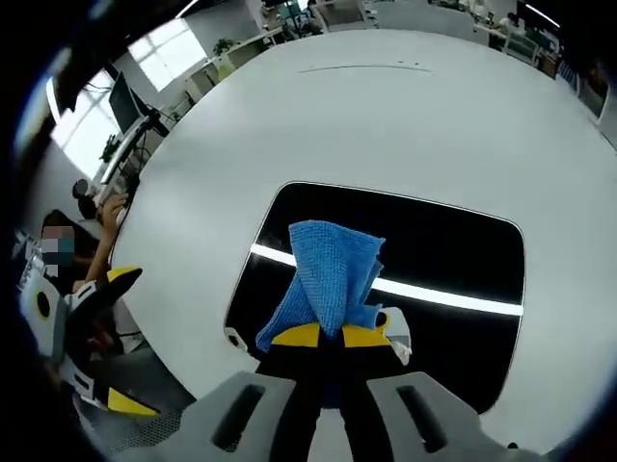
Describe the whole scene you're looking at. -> You are in a bright office, looking over a large white table with your gripper holding a blue cloth above a glossy black panel. A second gripper with yellow tips is at the left, near a person sitting by the table. Desks, monitors, plants and windows can be seen around the edges of the room.
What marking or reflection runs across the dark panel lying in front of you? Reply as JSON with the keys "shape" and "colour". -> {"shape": "straight band", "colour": "white"}
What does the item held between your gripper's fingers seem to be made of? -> It seems to be made of a soft, textured woven fabric.
Distance of the white round table @ (387, 125) from the lens? -> Depth: 206 mm.
